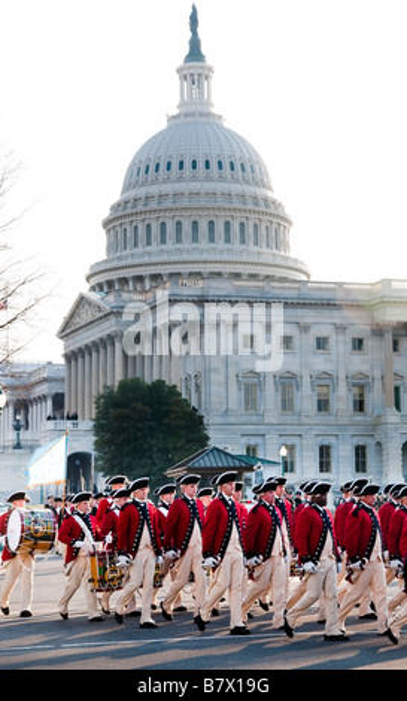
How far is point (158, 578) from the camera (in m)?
23.047
